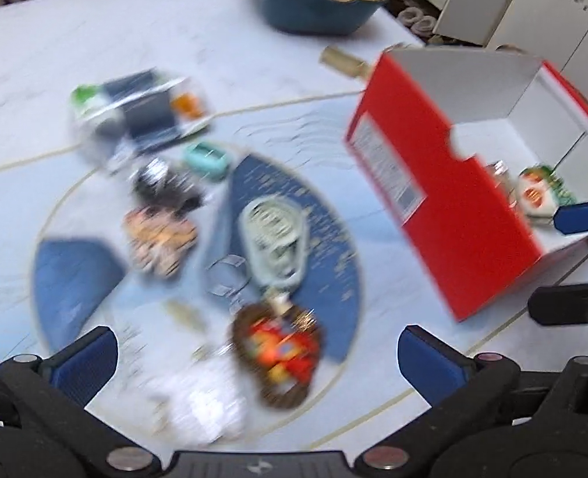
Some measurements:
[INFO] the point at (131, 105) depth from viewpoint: 31.9cm
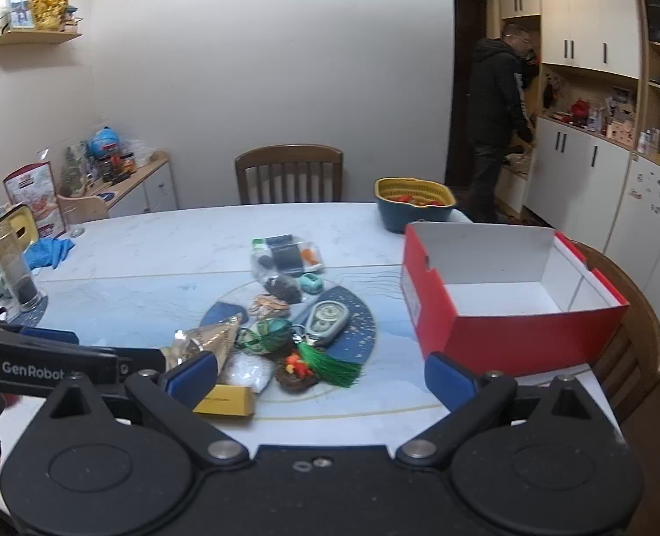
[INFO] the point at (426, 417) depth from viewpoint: 31.9cm
